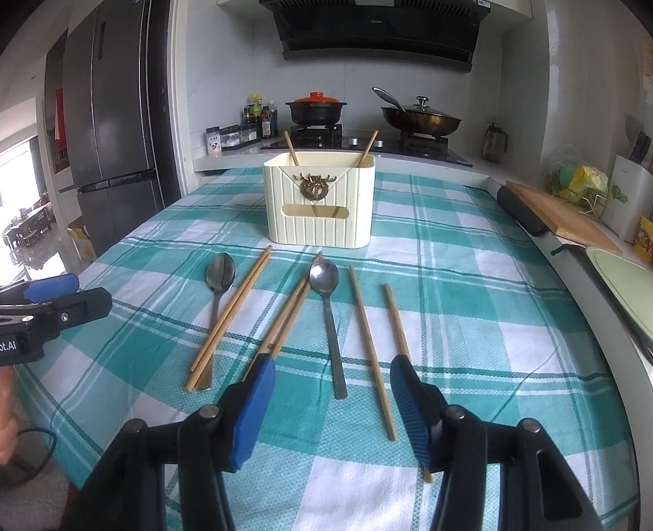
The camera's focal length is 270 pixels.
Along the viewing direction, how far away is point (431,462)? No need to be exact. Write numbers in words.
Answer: six centimetres
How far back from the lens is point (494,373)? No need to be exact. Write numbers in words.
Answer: twenty-one centimetres
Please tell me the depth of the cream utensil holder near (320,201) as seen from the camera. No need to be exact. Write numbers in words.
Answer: thirty-seven centimetres
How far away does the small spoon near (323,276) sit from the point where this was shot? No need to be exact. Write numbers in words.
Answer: thirty-two centimetres
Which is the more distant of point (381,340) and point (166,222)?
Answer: point (166,222)
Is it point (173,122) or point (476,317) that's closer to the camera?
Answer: point (476,317)
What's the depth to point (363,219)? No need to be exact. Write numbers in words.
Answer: thirty-nine centimetres
